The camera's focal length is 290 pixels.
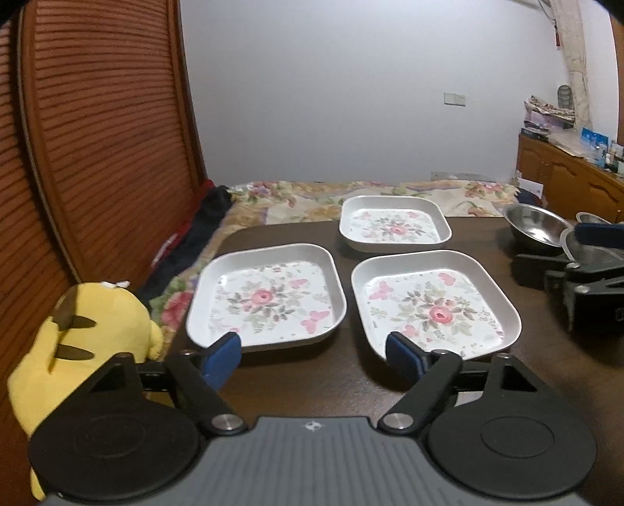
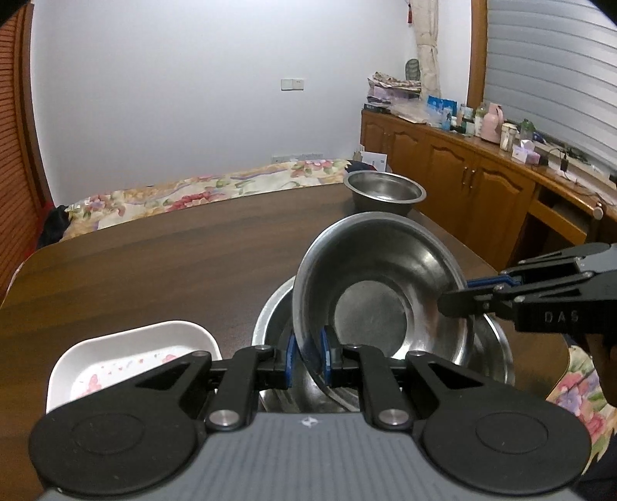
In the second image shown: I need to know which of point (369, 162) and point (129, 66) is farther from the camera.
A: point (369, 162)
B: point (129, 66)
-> A
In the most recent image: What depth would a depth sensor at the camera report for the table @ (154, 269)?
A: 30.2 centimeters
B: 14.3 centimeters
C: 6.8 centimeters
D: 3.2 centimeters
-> A
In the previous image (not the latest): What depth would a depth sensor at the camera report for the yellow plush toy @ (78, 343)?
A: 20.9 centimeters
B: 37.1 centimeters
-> B
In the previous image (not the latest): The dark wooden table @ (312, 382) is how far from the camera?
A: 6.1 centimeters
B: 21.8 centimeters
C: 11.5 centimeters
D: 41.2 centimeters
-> B
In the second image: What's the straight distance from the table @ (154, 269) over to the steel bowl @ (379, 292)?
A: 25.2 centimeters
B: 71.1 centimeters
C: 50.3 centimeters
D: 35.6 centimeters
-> A
